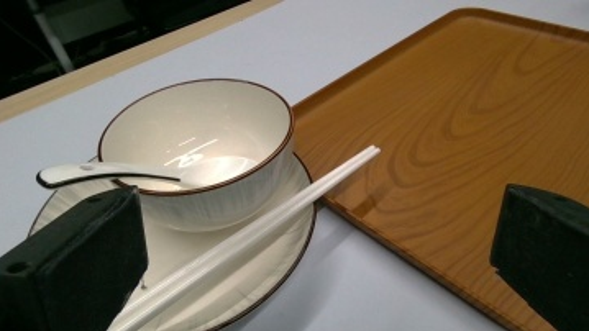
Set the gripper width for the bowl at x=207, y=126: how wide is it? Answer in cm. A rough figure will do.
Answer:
That'd be about 11 centimeters.
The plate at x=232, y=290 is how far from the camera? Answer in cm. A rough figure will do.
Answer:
Roughly 21 centimeters.
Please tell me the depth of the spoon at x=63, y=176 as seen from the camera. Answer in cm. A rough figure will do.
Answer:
It's 17 centimeters away.
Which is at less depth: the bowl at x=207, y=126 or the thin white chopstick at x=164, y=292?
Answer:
Closer: the thin white chopstick
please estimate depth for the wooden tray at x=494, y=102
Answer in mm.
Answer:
Estimated at 329 millimeters.
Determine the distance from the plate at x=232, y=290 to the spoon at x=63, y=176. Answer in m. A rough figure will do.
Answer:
Roughly 0.11 meters.
